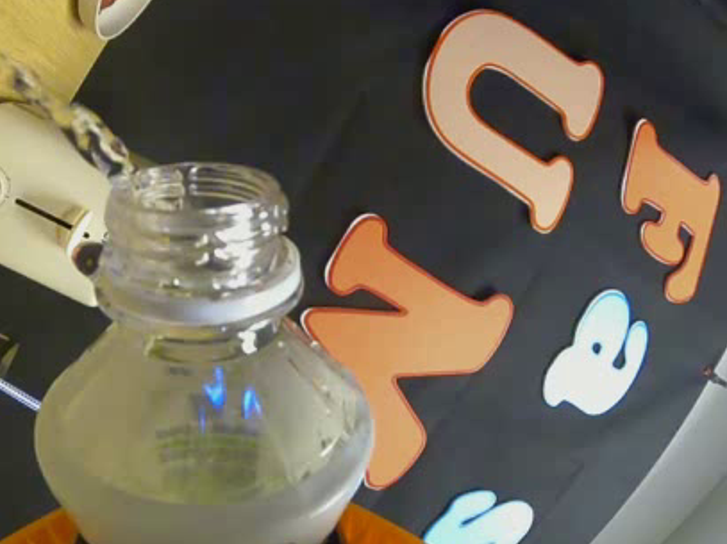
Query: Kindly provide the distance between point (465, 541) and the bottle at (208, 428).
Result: 101.4cm
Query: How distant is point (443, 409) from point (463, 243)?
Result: They're about 28.2cm apart.
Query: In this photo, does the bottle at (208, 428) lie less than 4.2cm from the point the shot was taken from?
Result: No.
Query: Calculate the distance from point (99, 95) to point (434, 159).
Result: Straight line: 46.4cm.
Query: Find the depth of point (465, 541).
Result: Close to 93.1cm.
